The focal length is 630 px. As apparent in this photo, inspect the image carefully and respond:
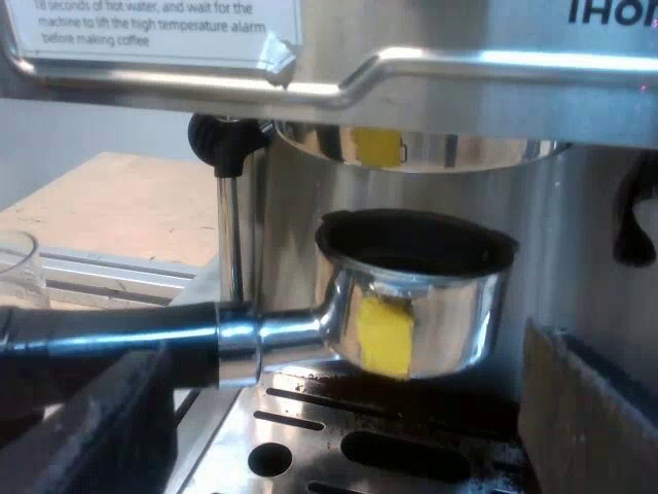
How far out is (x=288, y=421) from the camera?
0.29m

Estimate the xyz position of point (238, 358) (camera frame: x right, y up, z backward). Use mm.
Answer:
(-30, -30, -188)

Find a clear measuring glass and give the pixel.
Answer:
[15,269]

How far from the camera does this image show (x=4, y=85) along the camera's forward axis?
0.16 meters

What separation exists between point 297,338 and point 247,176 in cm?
10.7

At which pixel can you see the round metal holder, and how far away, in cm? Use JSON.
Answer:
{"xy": [433, 309], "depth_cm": 17.4}

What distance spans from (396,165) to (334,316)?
0.05 meters

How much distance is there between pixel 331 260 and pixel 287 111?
0.05 meters

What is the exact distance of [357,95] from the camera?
134 millimetres

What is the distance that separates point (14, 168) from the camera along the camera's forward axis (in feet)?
2.69

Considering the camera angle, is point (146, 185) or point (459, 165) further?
point (146, 185)

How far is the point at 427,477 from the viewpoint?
266 millimetres

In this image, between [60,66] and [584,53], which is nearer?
[584,53]

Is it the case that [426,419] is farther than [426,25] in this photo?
Yes

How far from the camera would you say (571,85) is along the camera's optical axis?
12.2cm

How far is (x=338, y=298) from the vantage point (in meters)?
0.18

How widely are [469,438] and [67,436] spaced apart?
0.772 ft

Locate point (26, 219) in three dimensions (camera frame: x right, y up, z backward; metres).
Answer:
(-0.296, 0.037, -0.602)

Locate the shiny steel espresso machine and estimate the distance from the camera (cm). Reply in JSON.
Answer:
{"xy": [463, 72], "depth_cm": 12.6}

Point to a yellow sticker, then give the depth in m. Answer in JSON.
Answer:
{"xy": [382, 334], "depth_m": 0.179}

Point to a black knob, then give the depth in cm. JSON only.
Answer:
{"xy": [230, 145], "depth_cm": 26.2}

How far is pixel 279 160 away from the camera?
0.27 metres
